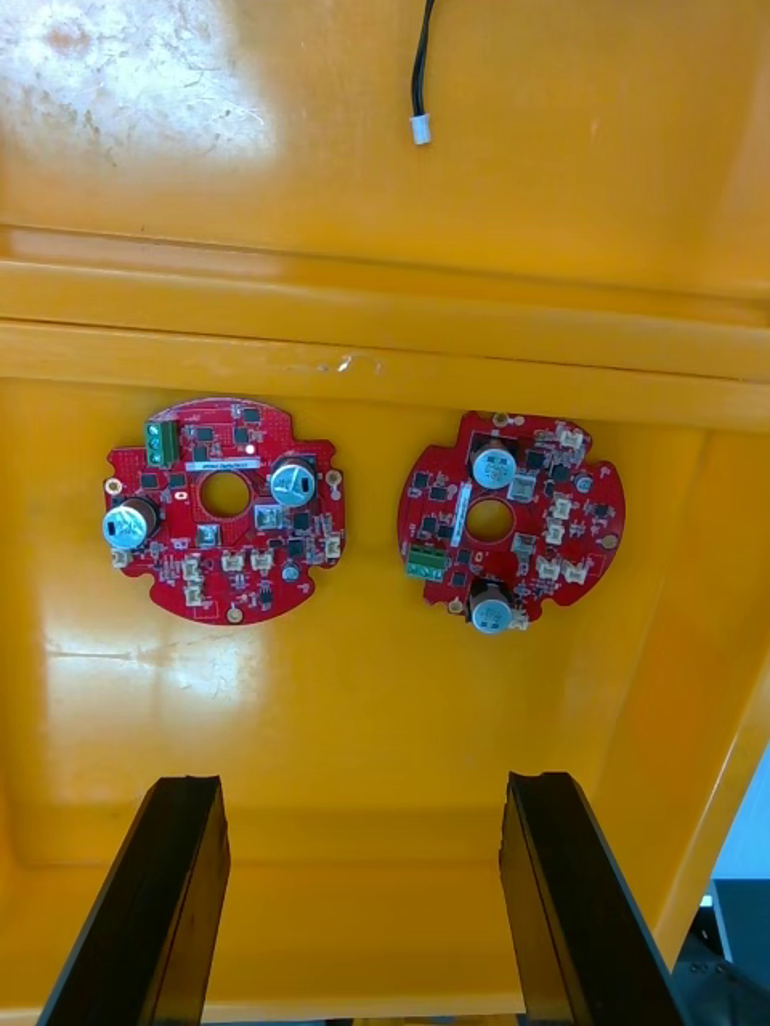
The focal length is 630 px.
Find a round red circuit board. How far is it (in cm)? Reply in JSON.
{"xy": [562, 525], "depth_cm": 25.3}
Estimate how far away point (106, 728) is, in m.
0.294
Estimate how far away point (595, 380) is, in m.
0.179
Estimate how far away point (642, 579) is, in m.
0.282
